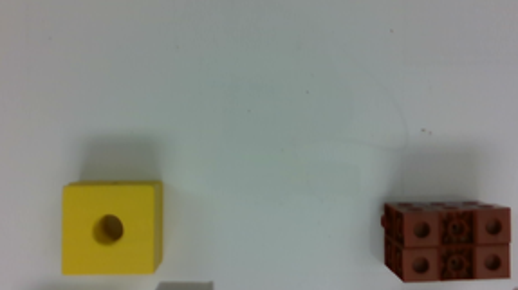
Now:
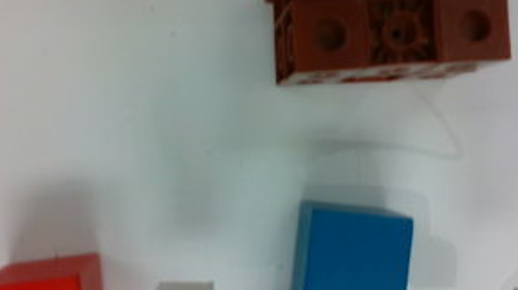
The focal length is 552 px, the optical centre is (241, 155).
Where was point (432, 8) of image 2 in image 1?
[471, 253]
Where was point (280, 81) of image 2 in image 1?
[386, 265]
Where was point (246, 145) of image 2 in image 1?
out of view
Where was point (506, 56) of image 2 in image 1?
[507, 276]
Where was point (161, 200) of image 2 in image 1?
out of view
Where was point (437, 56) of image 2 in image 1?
[473, 277]
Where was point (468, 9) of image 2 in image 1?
[489, 254]
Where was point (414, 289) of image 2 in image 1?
out of view
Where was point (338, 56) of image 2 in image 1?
[424, 275]
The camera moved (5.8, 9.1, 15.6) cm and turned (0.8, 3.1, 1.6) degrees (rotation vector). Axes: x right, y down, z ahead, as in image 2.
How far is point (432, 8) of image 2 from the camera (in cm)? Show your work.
Match in image 1: (471, 253)
Lens distortion: small
Corrected for the turn = (471, 253) rotated by (-0.8, -3.1, -1.6) degrees = (440, 253)
Shift in y = 253 - 8 = 245 px
Pixels from centre = 253 - 155 = 98 px
Depth = (focal length * move down - pixels from centre * move ahead) / shift = (552 * 9.1 - 98 * 15.6) / 245 = (5023.2 - 1528.8) / 245 = 3494.4 / 245 = 14.3 cm
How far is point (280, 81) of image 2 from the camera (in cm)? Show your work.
Match in image 1: (386, 265)
Lens distortion: small
Corrected for the turn = (386, 265) rotated by (-0.8, -3.1, -1.6) degrees = (358, 268)
Shift in y = 268 - 81 = 187 px
Pixels from centre = 268 - 155 = 113 px
Depth = (focal length * move down - pixels from centre * move ahead) / shift = (552 * 9.1 - 113 * 15.6) / 187 = (5023.2 - 1762.8) / 187 = 3260.4 / 187 = 17.4 cm
